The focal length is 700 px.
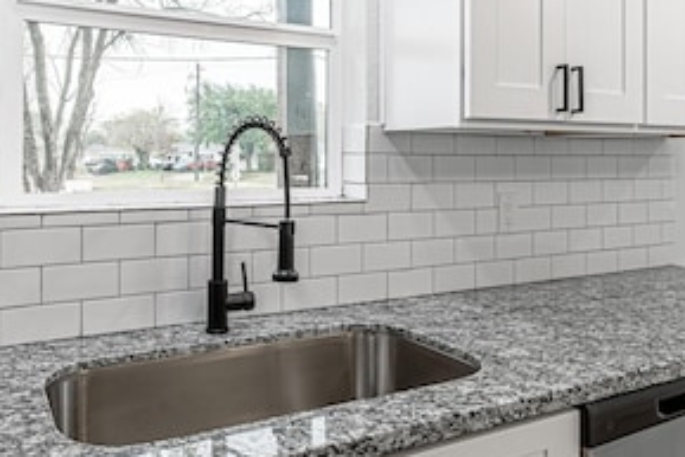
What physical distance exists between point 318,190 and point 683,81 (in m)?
1.07

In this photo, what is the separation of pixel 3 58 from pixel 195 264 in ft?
2.05

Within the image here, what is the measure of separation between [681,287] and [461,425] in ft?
4.38

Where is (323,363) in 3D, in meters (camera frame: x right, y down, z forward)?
(-0.05, 0.30, 1.65)

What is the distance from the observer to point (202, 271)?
1.64 meters

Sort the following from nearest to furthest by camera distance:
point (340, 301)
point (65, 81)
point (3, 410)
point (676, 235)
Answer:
point (3, 410)
point (65, 81)
point (340, 301)
point (676, 235)

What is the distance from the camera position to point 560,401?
4.05ft

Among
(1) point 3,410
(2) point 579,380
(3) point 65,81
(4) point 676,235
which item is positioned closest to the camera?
(1) point 3,410

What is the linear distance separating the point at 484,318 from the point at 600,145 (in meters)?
0.95

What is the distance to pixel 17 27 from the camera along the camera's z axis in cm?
146

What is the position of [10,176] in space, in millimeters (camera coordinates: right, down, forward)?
(-731, -117, 1486)

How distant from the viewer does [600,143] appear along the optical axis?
7.73 feet

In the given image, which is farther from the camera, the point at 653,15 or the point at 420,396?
the point at 653,15

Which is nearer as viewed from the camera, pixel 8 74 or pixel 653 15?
pixel 8 74

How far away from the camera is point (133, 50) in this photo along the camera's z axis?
1627 mm

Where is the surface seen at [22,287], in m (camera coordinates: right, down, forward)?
(-0.66, 0.12, 1.42)

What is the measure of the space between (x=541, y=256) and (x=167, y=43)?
4.26 feet

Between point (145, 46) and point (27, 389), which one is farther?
point (145, 46)

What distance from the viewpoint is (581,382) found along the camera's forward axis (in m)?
1.27

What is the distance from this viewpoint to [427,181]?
6.47 feet

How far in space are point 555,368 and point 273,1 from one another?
45.0 inches

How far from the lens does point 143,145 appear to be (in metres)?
1.66

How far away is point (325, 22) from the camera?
6.20 feet
